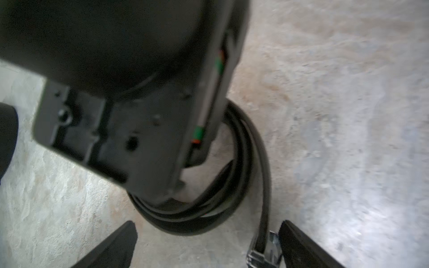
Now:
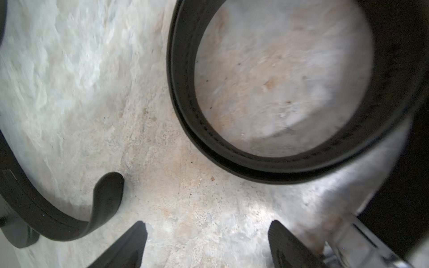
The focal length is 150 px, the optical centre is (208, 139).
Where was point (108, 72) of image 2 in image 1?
[72, 188]
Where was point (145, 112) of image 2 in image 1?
[94, 216]
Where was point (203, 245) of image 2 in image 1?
out of view
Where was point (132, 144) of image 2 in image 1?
[85, 245]
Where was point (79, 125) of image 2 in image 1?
[49, 231]
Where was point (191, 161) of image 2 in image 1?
hidden
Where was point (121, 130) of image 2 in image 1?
[78, 233]
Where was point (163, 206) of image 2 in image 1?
out of view
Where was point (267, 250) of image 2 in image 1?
out of view
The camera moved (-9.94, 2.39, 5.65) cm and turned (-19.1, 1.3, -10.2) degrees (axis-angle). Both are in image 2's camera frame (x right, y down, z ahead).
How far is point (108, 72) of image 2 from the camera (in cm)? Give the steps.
In image 1: (72, 188)
Lens distortion: small
Without the rotation = (72, 188) rotated by (19.1, -1.3, 10.2) degrees = (67, 112)
Parallax in x = 67 - 108 = -41 px
Pixels from centre = 67 - 208 = -141 px
Depth = (focal length * move right - pixels from centre * move ahead) / parallax = (150 * (-9.94) - (-141) * 5.65) / (-41) = (-1491 - (-796.65)) / (-41) = -694.35 / (-41) = 16.9 cm
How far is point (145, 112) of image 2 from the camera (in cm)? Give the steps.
In image 1: (94, 216)
Lens distortion: small, but non-square pixels can throw off triangulation
Estimated depth ≈ 15.3 cm
